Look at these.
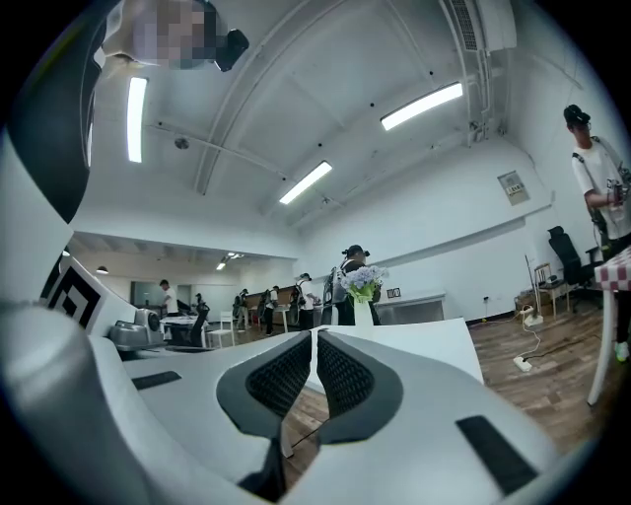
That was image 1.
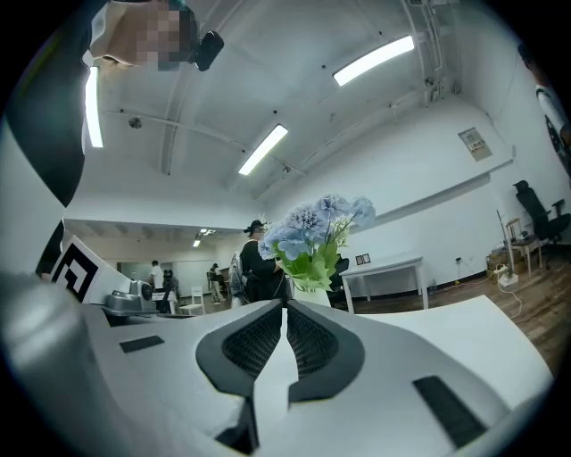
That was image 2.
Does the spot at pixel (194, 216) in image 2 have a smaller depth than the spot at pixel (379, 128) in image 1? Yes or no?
no
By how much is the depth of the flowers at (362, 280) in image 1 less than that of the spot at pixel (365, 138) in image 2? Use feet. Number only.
5.2
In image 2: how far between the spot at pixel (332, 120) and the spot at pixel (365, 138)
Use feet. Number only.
2.5
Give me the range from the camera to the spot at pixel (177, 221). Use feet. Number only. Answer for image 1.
7.5
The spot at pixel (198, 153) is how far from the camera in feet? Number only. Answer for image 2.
7.4
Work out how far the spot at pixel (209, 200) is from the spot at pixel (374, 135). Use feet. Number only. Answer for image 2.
12.7
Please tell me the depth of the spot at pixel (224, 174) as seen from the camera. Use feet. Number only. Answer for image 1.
8.0
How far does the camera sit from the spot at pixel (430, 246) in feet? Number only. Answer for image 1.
7.3
